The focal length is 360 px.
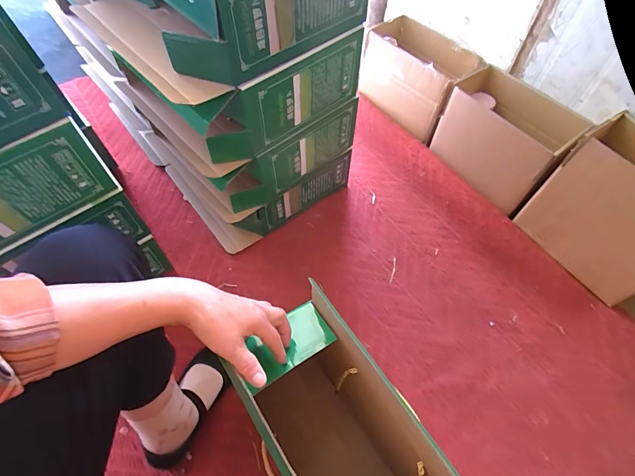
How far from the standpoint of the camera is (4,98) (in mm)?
411

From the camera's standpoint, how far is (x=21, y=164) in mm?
470

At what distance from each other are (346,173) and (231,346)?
2.254ft

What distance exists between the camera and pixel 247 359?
0.379m

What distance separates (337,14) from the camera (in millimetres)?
563

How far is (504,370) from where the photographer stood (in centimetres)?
72.3

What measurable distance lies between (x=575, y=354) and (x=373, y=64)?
0.842 m

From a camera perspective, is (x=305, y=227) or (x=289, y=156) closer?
(x=289, y=156)

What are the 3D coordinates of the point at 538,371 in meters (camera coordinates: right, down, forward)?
(0.439, 0.265, 0.717)

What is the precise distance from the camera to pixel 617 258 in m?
0.698

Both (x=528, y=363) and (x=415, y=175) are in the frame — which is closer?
(x=528, y=363)

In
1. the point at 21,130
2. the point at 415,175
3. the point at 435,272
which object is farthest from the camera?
the point at 415,175

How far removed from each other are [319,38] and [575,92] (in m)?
0.565

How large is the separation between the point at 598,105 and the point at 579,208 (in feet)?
0.695

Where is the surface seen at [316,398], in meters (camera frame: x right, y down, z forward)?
(-0.002, 0.292, 0.660)

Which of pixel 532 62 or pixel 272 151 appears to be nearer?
pixel 272 151

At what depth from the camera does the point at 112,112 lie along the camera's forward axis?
111.2cm

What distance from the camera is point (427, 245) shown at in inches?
34.26

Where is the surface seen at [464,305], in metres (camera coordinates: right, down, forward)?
(0.325, 0.150, 0.800)

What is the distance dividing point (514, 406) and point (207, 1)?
838mm

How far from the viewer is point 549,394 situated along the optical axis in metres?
0.695

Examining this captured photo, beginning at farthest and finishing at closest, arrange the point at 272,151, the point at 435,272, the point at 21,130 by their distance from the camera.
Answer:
the point at 435,272
the point at 272,151
the point at 21,130

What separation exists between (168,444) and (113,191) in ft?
1.353
